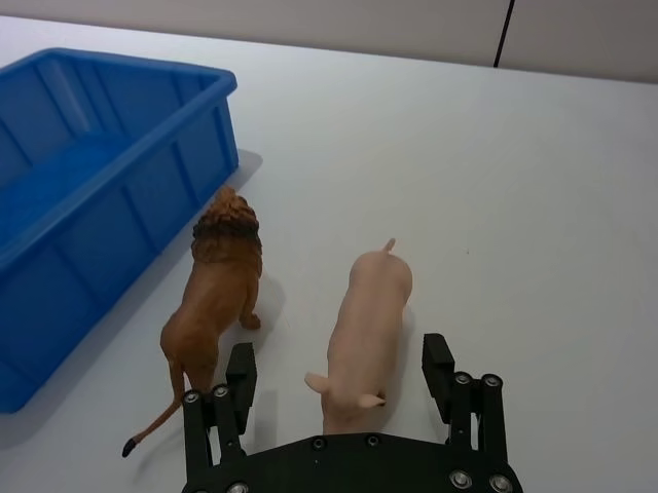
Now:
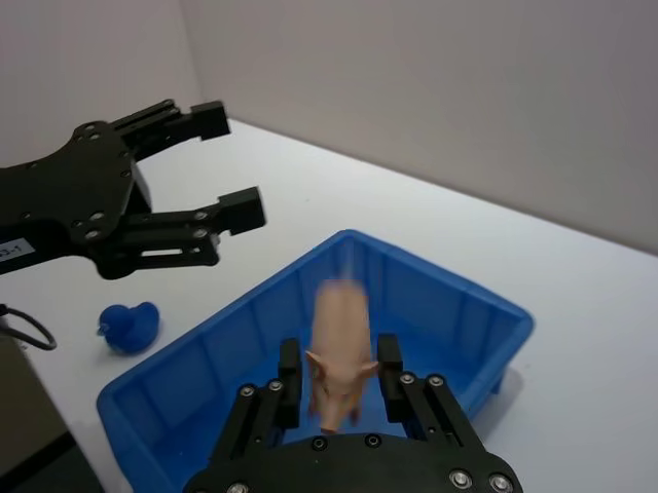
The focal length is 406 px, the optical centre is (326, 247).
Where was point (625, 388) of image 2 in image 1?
[347, 143]
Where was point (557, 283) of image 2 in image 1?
[299, 87]
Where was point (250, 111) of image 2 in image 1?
out of view
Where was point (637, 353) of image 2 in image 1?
[360, 119]
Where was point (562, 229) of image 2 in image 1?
[307, 48]
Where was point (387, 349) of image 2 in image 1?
on the gripper
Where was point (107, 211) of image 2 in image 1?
out of view
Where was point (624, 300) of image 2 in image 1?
[354, 87]
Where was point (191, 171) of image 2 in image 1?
out of view
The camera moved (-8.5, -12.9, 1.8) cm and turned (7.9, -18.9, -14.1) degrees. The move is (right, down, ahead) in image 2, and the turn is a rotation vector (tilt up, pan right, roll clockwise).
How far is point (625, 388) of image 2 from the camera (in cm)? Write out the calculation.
In image 1: (347, 143)
Lens distortion: small
With the camera's turn undone = (347, 143) rotated by (-7.9, 18.9, 14.1) degrees = (505, 221)
Shift in y = 221 − 388 = -167 px
Pixels from centre = 221 − 247 = -26 px
Depth = (focal length × move down − pixels from centre × move ahead) ÷ shift = (406 × (-12.9) − (-26) × 1.8) ÷ (-167) = (-5237.4 − (-46.8)) ÷ (-167) = -5190.6 ÷ (-167) = 31.1 cm
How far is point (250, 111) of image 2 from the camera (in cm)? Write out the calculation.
In image 1: out of view, so can't triangulate
Depth by eye ≈ 77.9 cm
